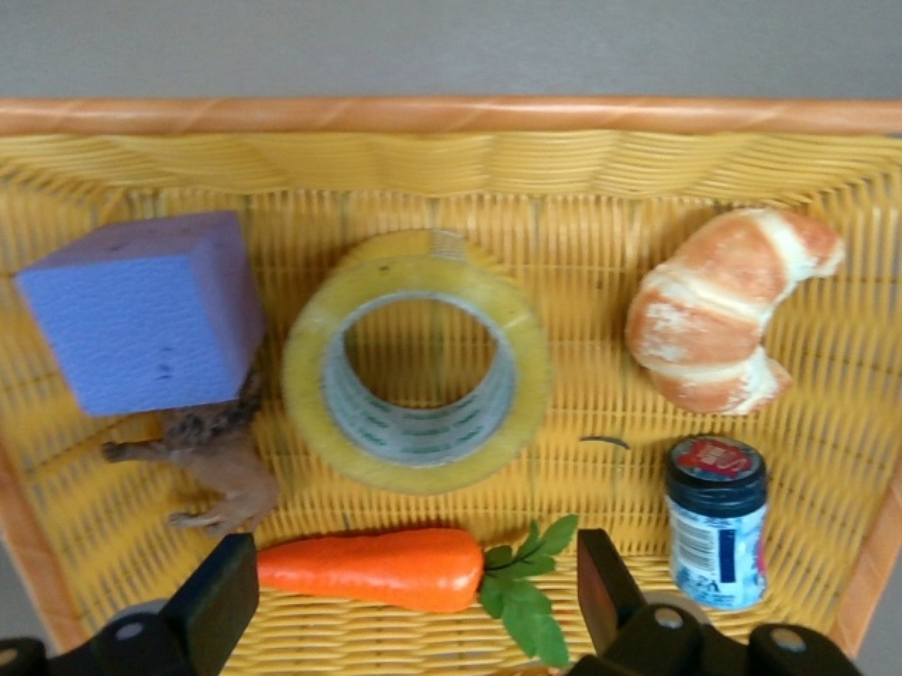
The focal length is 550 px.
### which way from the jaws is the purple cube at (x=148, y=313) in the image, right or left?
left

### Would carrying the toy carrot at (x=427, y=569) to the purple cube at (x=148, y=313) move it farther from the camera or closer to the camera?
closer

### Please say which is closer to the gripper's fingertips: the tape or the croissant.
the tape

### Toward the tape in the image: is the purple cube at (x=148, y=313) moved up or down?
down

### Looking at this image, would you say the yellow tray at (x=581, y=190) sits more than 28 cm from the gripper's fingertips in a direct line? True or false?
false

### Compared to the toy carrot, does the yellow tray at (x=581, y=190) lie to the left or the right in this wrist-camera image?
right

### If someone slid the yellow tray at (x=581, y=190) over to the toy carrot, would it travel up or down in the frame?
down

